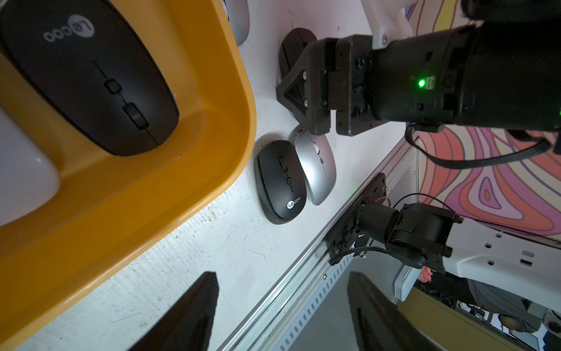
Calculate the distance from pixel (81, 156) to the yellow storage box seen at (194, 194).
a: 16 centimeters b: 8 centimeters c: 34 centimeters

b

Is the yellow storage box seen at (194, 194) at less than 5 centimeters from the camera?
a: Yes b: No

b

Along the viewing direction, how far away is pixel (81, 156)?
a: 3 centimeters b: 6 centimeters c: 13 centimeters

c

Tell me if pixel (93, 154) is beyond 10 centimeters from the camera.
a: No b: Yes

b

